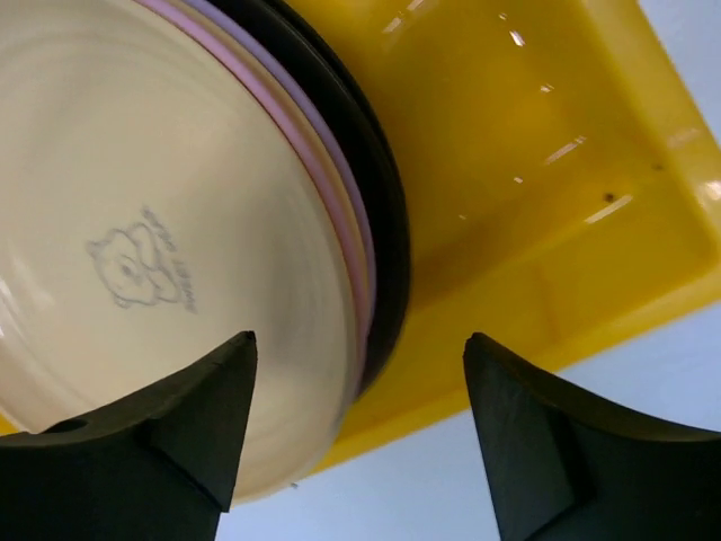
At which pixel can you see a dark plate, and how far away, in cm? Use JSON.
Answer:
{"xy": [377, 192], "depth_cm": 15.0}

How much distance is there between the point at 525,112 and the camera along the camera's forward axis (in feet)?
0.552

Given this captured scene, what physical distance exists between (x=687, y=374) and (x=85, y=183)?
0.269 m

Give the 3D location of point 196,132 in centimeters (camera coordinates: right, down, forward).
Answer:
(-5.2, -4.3, 13.2)

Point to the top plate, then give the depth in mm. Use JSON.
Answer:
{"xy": [136, 225], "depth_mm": 159}

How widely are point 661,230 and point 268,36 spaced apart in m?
0.142

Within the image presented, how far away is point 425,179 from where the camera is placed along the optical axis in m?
0.190

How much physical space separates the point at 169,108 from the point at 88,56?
32 millimetres

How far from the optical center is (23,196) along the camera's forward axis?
0.554 feet

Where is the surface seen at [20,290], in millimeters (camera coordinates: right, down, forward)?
(-152, 6, 191)

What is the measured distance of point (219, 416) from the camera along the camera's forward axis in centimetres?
10.9

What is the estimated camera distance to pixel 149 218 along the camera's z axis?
0.512 ft

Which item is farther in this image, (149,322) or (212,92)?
(149,322)

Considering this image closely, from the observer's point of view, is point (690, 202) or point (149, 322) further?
point (149, 322)

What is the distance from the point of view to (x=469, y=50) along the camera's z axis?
16.2 cm

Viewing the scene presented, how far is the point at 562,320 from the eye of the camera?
155 mm

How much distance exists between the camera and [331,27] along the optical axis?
170mm

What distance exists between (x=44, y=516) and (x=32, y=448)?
0.011 m

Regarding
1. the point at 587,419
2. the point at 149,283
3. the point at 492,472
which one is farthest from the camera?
the point at 149,283
